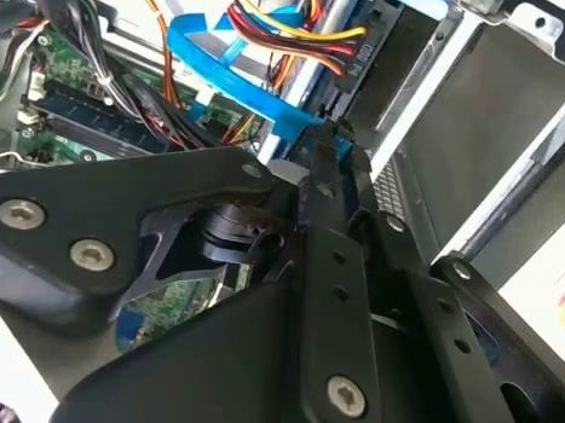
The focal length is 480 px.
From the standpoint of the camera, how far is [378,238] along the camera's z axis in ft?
0.39

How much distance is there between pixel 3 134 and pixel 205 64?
0.26 meters

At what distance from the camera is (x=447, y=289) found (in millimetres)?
98

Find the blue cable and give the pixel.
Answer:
[226, 73]

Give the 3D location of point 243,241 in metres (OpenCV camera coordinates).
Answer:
(-0.009, 0.007, 0.110)

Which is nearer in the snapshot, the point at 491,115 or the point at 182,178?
the point at 182,178

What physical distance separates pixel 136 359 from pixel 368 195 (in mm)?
87

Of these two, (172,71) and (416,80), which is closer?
(416,80)

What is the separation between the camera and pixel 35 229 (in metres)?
0.07

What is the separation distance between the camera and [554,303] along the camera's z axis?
422mm

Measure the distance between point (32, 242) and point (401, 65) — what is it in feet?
0.42

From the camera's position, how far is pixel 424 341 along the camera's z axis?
8.5cm

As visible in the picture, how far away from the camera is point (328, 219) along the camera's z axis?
10.7 centimetres

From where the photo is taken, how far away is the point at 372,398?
0.07 meters

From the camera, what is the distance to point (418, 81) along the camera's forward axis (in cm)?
16.1

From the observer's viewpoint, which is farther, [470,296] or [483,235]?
[483,235]

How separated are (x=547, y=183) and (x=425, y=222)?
103 mm

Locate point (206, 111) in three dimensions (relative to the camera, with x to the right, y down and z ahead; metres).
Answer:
(-0.048, -0.064, 0.305)
